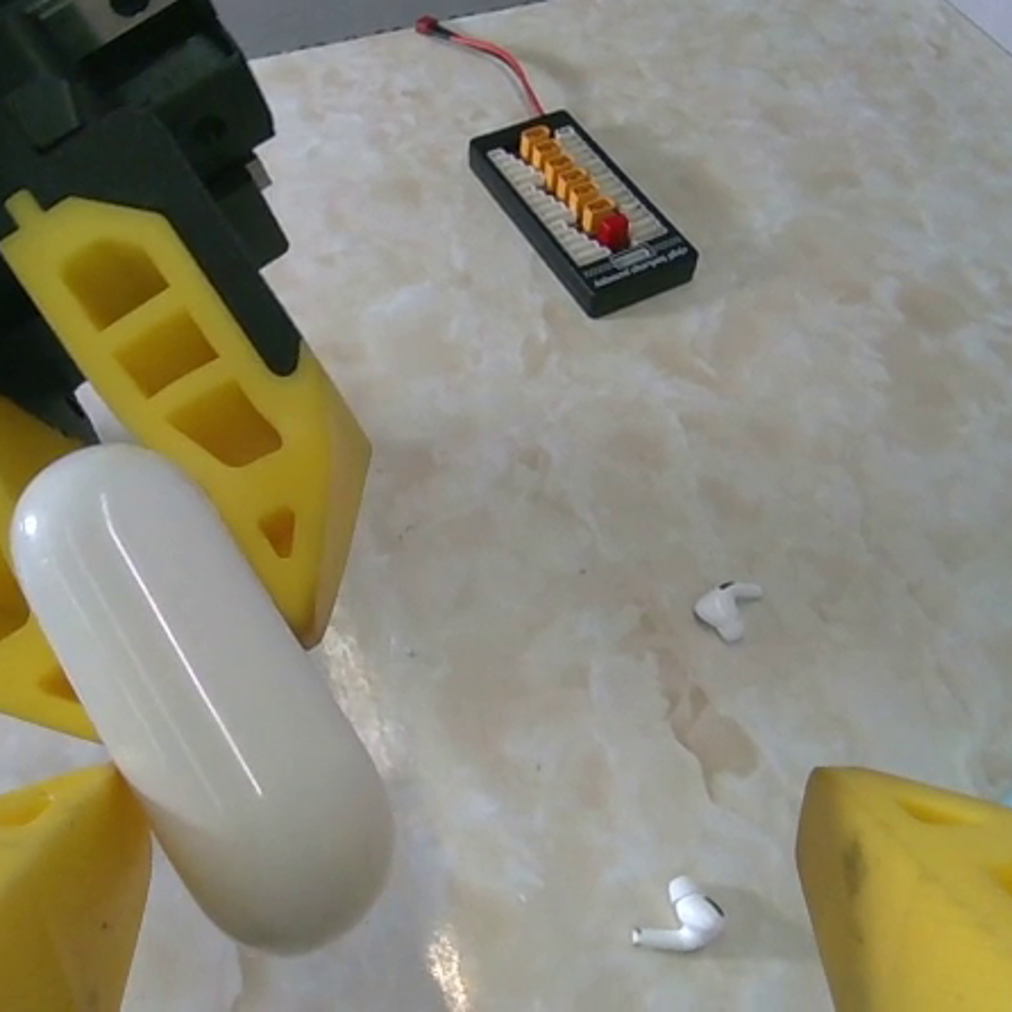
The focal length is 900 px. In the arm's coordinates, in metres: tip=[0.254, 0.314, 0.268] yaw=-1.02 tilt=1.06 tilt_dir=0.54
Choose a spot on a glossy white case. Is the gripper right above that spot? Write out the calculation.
Glossy white case: at (214, 718)
Where the gripper would land: (468, 1010)
Offset right in the image: about -0.025 m
Offset up in the image: about 0.005 m
Image right, in the arm's axes = (cos(yaw), sin(yaw)) = (cos(-1.02), sin(-1.02)) = (0.523, -0.852)
Image up, in the arm's axes = (-sin(yaw), cos(yaw)) = (0.852, 0.523)
Move = offset right * image right + offset up * image up = -0.025 * (0.523, -0.852) + 0.005 * (0.852, 0.523) = (-0.009, 0.024) m
New position = tip + move = (0.254, 0.314) + (-0.009, 0.024) = (0.245, 0.338) m
Distance to move = sqrt((-0.009)^2 + 0.024^2) = 0.026 m
Lined up (within 0.02 m)? 0.026 >= 0.02, so no
